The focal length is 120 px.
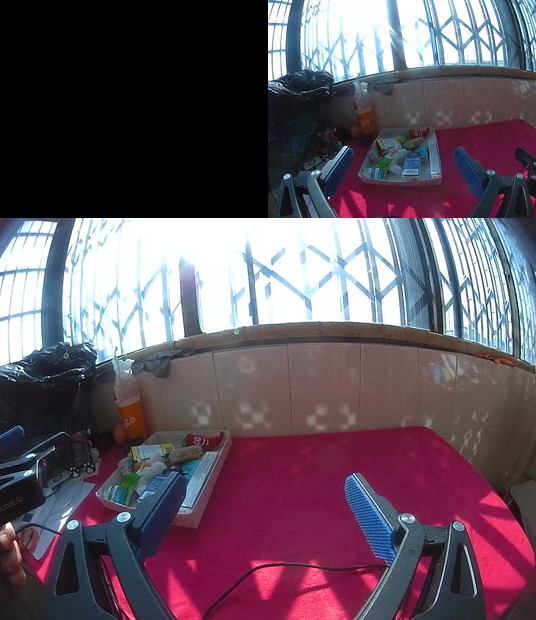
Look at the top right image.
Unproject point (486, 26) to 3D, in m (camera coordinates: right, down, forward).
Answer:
(0.610, -0.601, 0.555)

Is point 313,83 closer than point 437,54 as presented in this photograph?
Yes

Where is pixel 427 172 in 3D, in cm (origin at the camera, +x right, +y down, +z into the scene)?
(8.1, 20.4, 34.4)

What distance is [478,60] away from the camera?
2.138 feet

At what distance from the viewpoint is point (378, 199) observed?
268 millimetres

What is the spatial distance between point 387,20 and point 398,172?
0.756 meters

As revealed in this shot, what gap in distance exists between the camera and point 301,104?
0.368m

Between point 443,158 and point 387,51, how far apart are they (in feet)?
2.182

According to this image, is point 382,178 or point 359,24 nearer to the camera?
point 382,178

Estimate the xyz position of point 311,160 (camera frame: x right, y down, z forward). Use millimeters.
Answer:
(-417, 231, 399)

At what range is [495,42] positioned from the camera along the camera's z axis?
575mm

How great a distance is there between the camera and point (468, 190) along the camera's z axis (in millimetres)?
245

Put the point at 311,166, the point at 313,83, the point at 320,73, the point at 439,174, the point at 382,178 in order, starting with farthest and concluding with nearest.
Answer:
1. the point at 320,73
2. the point at 313,83
3. the point at 311,166
4. the point at 382,178
5. the point at 439,174

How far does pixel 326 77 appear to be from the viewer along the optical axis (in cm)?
54.5

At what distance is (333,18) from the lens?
629 mm

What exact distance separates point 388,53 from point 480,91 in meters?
0.573

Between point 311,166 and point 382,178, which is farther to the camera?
point 311,166

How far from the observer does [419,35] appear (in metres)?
0.617

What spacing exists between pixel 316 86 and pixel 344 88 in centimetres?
16.3

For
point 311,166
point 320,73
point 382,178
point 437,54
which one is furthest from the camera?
point 437,54

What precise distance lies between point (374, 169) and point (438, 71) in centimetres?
49.9

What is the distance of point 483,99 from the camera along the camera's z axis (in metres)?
0.516

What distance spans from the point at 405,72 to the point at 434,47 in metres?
0.259
